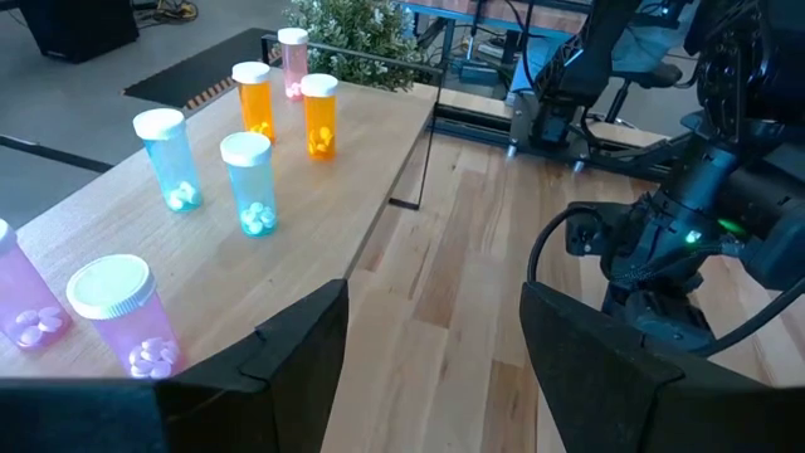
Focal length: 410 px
**In mm, what are the coordinates of the pink bottle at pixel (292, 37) in a camera-aligned frame (x forward, y left, z up) whose origin is the gripper's fingertip point?**
[263, 114, 196]

